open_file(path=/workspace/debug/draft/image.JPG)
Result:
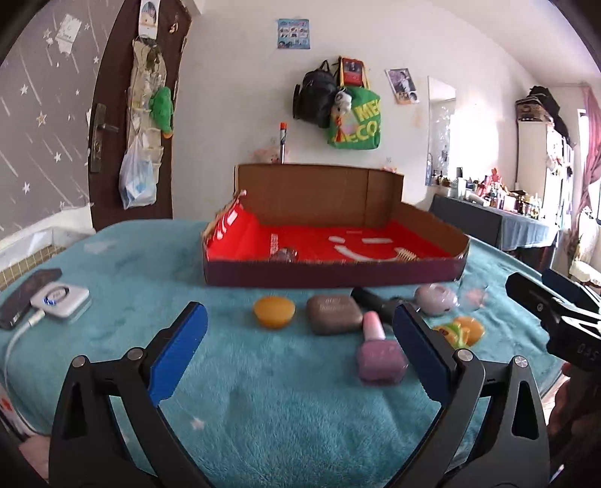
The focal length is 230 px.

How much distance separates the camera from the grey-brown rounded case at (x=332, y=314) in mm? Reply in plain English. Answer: The camera is separated from the grey-brown rounded case at (x=332, y=314) by 198 mm.
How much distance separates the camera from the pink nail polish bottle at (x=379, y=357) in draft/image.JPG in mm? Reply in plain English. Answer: Measured from the camera, the pink nail polish bottle at (x=379, y=357) in draft/image.JPG is 143 mm away.
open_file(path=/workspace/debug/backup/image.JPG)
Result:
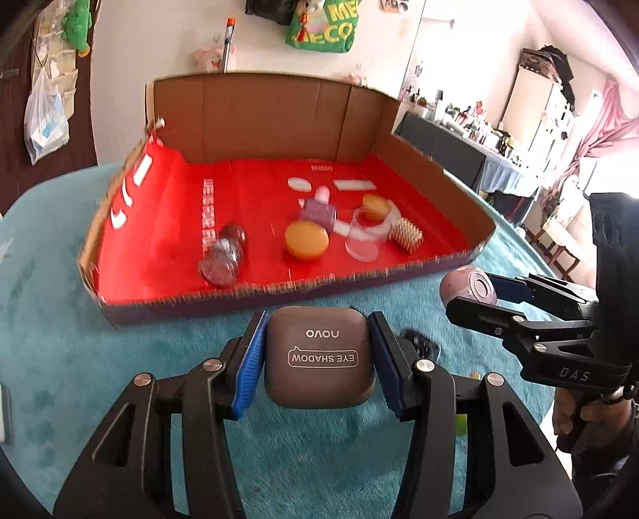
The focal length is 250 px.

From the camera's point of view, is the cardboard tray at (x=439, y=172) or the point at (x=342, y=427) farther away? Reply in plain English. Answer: Of the point at (x=342, y=427) and the cardboard tray at (x=439, y=172), the camera is farther from the cardboard tray at (x=439, y=172).
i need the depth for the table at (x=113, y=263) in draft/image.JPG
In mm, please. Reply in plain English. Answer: The table at (x=113, y=263) in draft/image.JPG appears at a camera distance of 281 mm.
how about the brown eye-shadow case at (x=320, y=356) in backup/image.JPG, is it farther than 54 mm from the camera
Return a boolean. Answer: true
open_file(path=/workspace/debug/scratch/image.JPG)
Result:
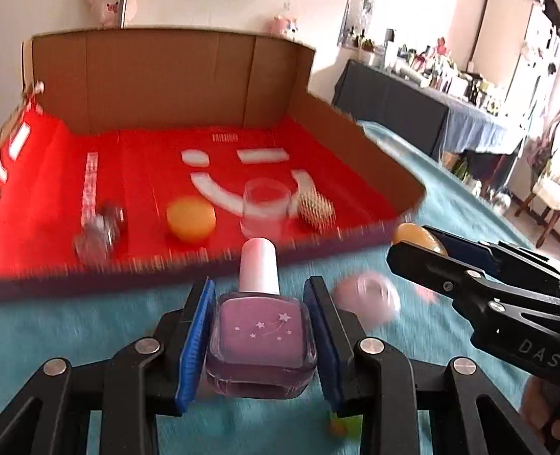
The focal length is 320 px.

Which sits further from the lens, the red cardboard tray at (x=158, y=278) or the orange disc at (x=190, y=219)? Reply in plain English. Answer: Comparing how far the orange disc at (x=190, y=219) and the red cardboard tray at (x=158, y=278) are from the camera, the farther is the orange disc.
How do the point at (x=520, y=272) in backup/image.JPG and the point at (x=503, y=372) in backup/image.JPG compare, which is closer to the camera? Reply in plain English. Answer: Between the point at (x=503, y=372) in backup/image.JPG and the point at (x=520, y=272) in backup/image.JPG, the nearer to the camera turns out to be the point at (x=503, y=372) in backup/image.JPG.
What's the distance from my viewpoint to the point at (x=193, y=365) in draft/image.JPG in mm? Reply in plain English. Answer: The estimated depth of the point at (x=193, y=365) in draft/image.JPG from the camera is 144 mm.
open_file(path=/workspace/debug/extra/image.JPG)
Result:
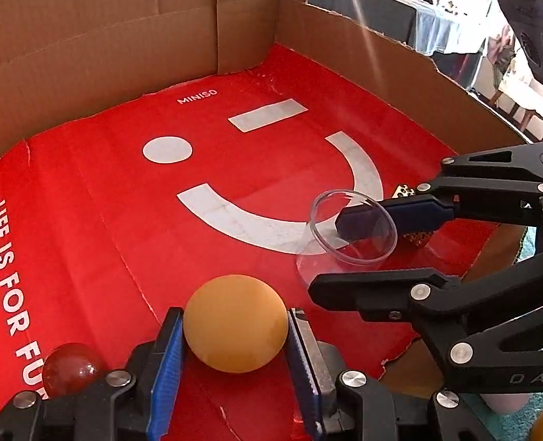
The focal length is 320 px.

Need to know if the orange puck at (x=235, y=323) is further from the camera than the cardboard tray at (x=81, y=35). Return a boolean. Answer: false
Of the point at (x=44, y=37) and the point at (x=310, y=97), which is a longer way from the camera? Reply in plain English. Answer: When the point at (x=44, y=37) and the point at (x=310, y=97) are compared by camera distance, the farther is the point at (x=310, y=97).
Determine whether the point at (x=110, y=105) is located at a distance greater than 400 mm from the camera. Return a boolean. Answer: false
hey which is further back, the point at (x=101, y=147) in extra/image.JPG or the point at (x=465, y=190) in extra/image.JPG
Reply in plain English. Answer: Between the point at (x=101, y=147) in extra/image.JPG and the point at (x=465, y=190) in extra/image.JPG, the greater distance from the camera belongs to the point at (x=101, y=147) in extra/image.JPG.
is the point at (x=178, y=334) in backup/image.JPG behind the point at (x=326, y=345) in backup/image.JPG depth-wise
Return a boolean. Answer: true
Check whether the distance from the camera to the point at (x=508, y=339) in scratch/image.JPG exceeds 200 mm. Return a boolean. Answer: false
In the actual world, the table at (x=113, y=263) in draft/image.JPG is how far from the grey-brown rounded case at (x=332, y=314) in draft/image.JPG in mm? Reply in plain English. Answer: The table at (x=113, y=263) in draft/image.JPG and the grey-brown rounded case at (x=332, y=314) in draft/image.JPG are 337 mm apart.
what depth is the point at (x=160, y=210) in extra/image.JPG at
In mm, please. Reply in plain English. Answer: The distance from the camera to the point at (x=160, y=210) in extra/image.JPG comes out to 161 mm.
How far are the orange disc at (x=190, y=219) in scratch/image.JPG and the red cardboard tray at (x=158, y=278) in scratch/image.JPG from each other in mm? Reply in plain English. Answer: The distance from the orange disc at (x=190, y=219) in scratch/image.JPG to the red cardboard tray at (x=158, y=278) in scratch/image.JPG is 63 mm.
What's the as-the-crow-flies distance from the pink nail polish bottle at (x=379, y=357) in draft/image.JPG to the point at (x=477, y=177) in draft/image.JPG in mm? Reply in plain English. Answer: From the pink nail polish bottle at (x=379, y=357) in draft/image.JPG to the point at (x=477, y=177) in draft/image.JPG it is 2033 mm.
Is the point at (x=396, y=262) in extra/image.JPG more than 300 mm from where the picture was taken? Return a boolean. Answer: false
